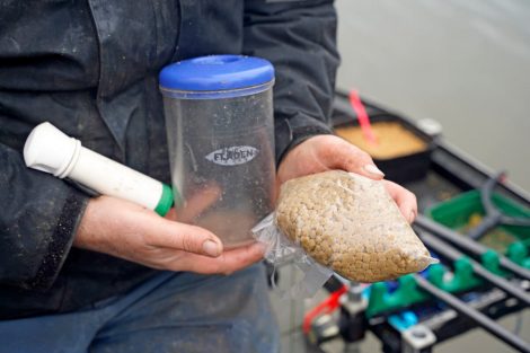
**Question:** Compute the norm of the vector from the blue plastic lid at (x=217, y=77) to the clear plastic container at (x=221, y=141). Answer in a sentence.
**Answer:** The distance of the blue plastic lid at (x=217, y=77) from the clear plastic container at (x=221, y=141) is about 69 mm.

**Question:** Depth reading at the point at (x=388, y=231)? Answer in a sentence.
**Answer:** The distance between the camera and the point at (x=388, y=231) comes out to 766 mm.

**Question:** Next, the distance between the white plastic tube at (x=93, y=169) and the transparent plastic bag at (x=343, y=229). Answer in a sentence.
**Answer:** The segment joining the white plastic tube at (x=93, y=169) and the transparent plastic bag at (x=343, y=229) has a length of 229 mm.

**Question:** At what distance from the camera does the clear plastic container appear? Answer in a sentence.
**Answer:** From where the picture was taken, the clear plastic container is about 833 mm away.

